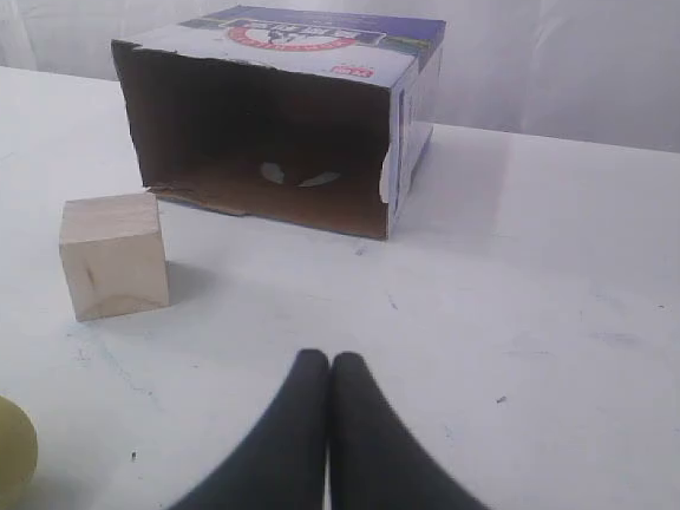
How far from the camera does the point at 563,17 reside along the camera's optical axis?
26.07 inches

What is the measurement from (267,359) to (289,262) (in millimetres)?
107

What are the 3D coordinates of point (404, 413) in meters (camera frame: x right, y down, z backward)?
(0.037, 0.090, -0.335)

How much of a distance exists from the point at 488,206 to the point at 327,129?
224 millimetres

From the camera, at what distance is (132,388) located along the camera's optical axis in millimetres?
346

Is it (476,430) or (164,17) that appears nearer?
(476,430)

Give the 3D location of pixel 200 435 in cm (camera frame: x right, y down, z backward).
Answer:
(-7.6, 9.8, -32.0)

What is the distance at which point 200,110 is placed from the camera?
1.917ft

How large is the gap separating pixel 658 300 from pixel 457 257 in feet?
0.472

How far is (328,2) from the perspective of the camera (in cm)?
74.1

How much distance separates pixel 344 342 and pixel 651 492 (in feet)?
0.604

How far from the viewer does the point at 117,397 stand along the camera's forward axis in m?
0.340

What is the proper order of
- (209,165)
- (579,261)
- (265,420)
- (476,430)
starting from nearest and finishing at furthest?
(265,420) < (476,430) < (579,261) < (209,165)

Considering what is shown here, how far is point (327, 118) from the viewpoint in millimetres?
664

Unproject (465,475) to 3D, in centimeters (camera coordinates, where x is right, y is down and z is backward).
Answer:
(6.4, 11.2, -30.3)

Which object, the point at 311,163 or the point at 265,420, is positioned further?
the point at 311,163

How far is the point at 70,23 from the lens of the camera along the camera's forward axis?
89.6cm

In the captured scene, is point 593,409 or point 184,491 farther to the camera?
point 593,409

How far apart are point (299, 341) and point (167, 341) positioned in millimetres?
86

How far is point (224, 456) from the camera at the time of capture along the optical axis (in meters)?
0.308

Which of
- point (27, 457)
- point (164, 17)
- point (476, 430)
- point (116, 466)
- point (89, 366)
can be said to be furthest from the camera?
point (164, 17)

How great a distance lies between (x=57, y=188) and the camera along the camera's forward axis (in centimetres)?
55.1

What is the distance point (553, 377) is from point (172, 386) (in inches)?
9.05
